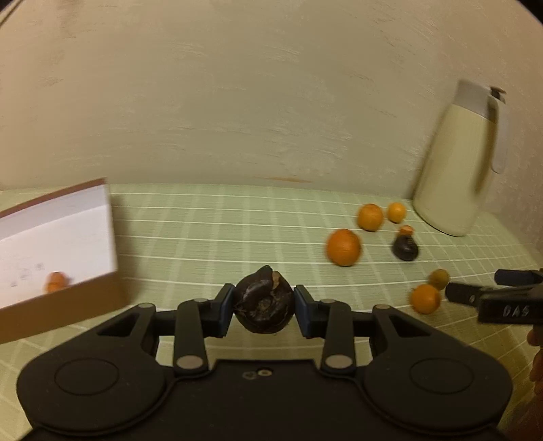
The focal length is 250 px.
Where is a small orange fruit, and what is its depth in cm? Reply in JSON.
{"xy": [343, 247], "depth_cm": 25.7}
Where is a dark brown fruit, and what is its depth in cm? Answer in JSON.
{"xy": [263, 296], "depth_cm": 13.0}
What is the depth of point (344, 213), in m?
0.367
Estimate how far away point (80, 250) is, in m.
0.241
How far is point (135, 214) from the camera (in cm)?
31.3
